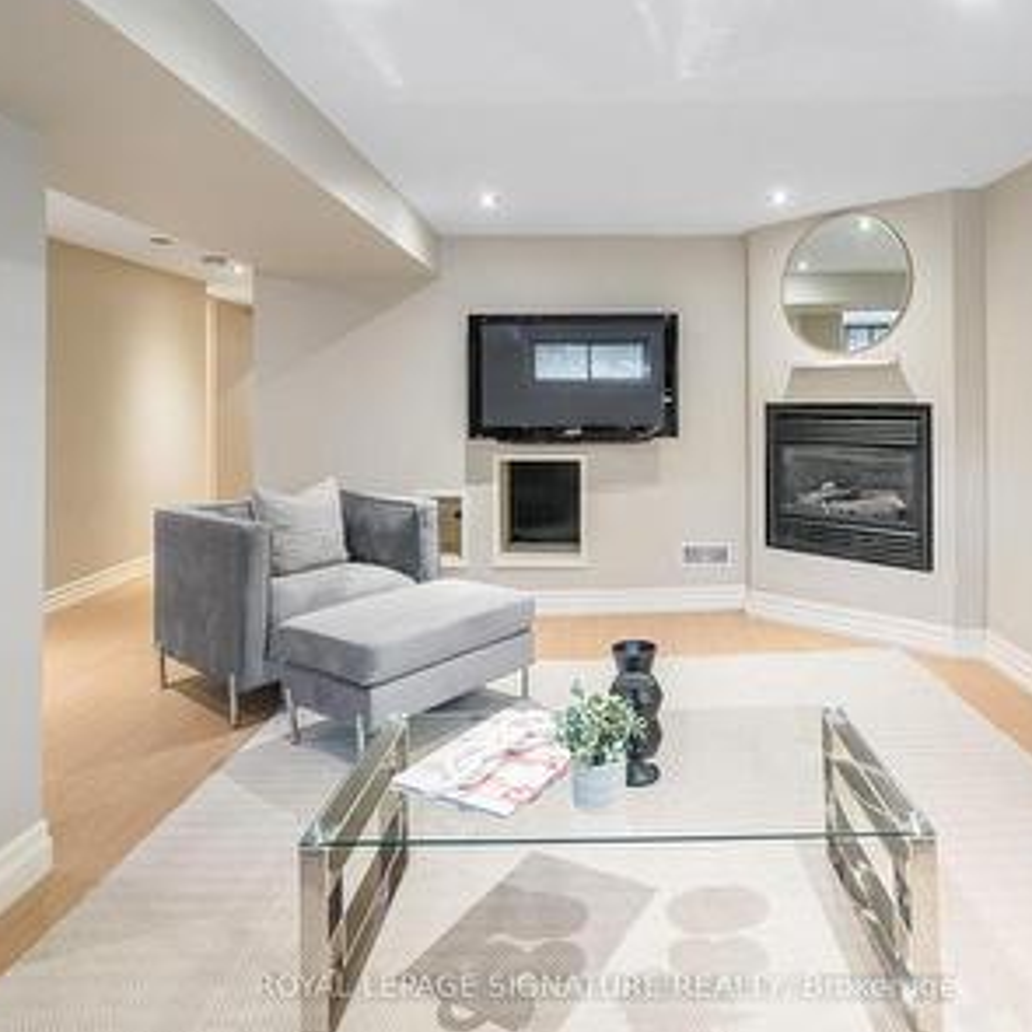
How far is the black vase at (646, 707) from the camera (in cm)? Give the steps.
Edge pixels: (628, 638), (649, 786)
Actual span ≈ 37.0 cm
Span in pixels = √((649 - 628)² + (786 - 638)²) = 149 px
Focal length ≈ 840 px
Distance = focal length × actual span / span in pixels = 840 × 37.0 / 149 = 208.6 cm
